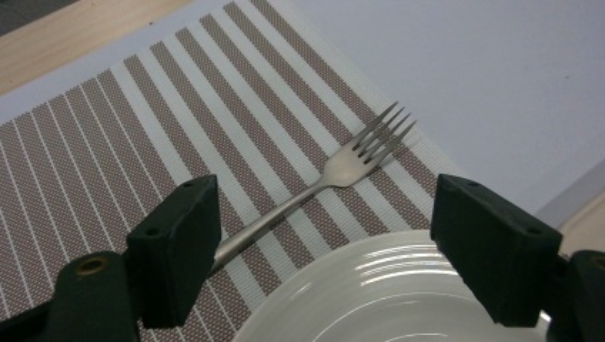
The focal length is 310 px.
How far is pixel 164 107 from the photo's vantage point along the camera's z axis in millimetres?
223

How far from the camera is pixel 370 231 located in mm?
185

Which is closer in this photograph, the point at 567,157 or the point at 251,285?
the point at 251,285

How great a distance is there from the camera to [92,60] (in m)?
0.24

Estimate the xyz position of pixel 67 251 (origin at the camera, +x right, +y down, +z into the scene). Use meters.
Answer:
(-0.143, 0.049, 0.187)

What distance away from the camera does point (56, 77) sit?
23.8 centimetres

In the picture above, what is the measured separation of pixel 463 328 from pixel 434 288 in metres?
0.03

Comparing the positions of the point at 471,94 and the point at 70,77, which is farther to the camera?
the point at 70,77

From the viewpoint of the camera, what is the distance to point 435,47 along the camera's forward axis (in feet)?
0.76

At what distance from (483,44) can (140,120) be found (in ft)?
0.85

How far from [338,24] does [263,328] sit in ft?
0.72

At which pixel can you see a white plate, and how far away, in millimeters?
(398, 292), 147 millimeters

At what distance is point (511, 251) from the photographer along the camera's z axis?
0.191 ft

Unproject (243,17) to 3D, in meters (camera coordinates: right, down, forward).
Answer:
(-0.048, -0.126, 0.252)

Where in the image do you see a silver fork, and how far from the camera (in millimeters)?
(336, 174), 198 millimeters

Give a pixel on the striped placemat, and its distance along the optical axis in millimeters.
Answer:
(177, 121), 218 millimeters

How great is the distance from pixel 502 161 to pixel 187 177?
0.668 feet

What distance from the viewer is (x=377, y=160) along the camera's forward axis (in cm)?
20.1

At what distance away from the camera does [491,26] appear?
23.8cm

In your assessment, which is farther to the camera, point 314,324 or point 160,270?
point 314,324
